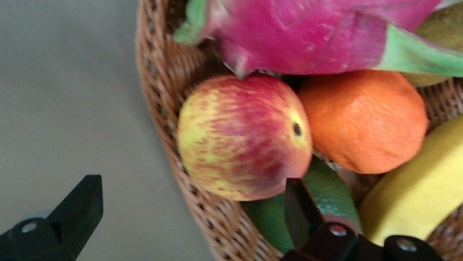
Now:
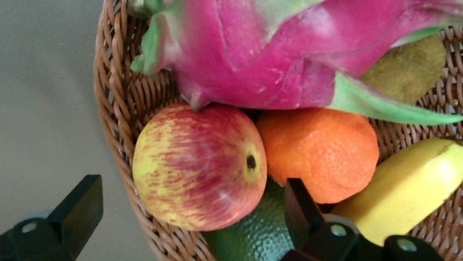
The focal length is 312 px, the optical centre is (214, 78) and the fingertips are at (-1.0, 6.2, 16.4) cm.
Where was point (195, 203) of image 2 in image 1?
[245, 169]
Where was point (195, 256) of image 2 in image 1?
[238, 232]
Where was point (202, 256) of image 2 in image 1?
[245, 232]
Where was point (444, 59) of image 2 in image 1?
out of view
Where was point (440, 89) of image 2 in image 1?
out of view
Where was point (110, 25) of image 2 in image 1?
out of view
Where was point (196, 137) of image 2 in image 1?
[243, 103]
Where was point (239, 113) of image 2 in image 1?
[282, 83]
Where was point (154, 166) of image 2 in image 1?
[201, 134]
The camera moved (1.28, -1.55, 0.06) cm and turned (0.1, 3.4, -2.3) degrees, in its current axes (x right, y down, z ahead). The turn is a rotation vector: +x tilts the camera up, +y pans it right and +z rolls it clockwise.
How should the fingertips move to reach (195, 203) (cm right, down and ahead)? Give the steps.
Match in image 1: (245, 169)
Lens distortion: small
Corrected for the turn = (245, 169) rotated by (-0.1, -3.4, 2.3) degrees = (223, 170)
Disparity in y = 170 − 203 = -33 px
Pixels from centre = 170 − 78 = 92 px
Depth = (focal length × move down − pixels from centre × move ahead) / disparity = (312 × (-1.55) − 92 × 0.06) / (-33) = (-483.6 − 5.52) / (-33) = -489.12 / (-33) = 14.8 cm
Right of the camera = (x − centre x) × depth / focal length = (195 − 214) × 14.8 / 312 = -0.9 cm
Down from the camera = (y − centre y) × depth / focal length = (203 − 78) × 14.8 / 312 = 5.9 cm
From the fingertips = (right, down, depth) − fingertips = (-0.9, 5.9, 14.8) − (-1.0, 6.2, 16.4) = (0.1, -0.3, -1.6) cm
If I closed now, would that point be between the fingertips? yes
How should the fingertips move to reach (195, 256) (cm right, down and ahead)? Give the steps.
Match in image 1: (238, 232)
Lens distortion: small
Corrected for the turn = (238, 232) rotated by (-0.1, -3.4, 2.3) degrees = (213, 233)
Disparity in y = 233 − 256 = -23 px
Pixels from centre = 233 − 78 = 155 px
Depth = (focal length × move down − pixels from centre × move ahead) / disparity = (312 × (-1.55) − 155 × 0.06) / (-23) = (-483.6 − 9.3) / (-23) = -492.9 / (-23) = 21.4 cm
Right of the camera = (x − centre x) × depth / focal length = (195 − 214) × 21.4 / 312 = -1.3 cm
Down from the camera = (y − centre y) × depth / focal length = (256 − 78) × 21.4 / 312 = 12.2 cm
From the fingertips = (right, down, depth) − fingertips = (-1.3, 12.2, 21.4) − (-1.0, 6.2, 16.4) = (-0.3, 6.0, 5.0) cm
If I closed now, would that point be between the fingertips? no
